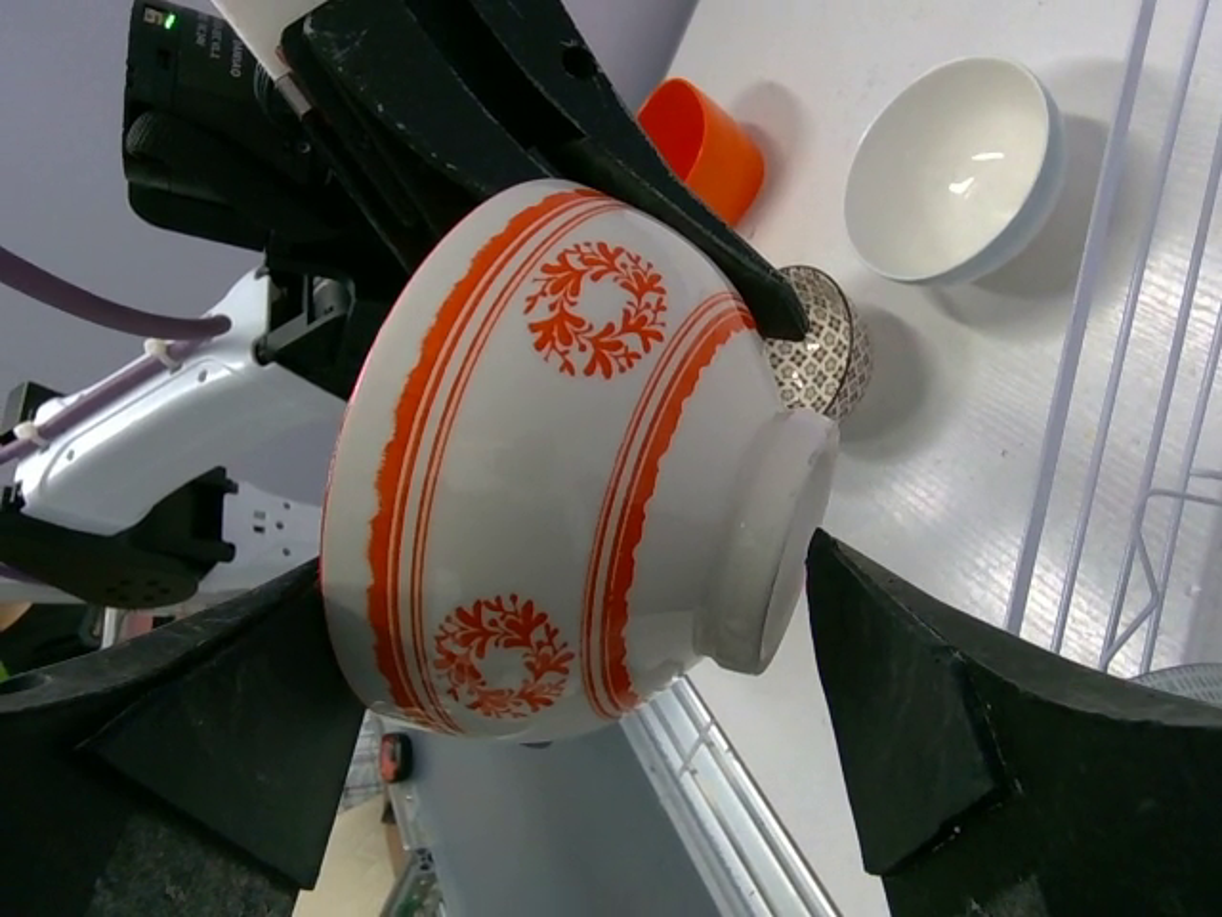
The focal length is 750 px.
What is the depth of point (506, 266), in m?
0.11
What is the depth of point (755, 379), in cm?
13.0
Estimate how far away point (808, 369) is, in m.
0.48
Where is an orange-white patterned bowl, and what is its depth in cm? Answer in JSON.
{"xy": [579, 488], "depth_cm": 10.7}
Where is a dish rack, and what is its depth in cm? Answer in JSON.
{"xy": [1117, 574], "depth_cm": 35.7}
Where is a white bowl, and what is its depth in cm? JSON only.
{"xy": [957, 172], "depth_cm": 42.6}
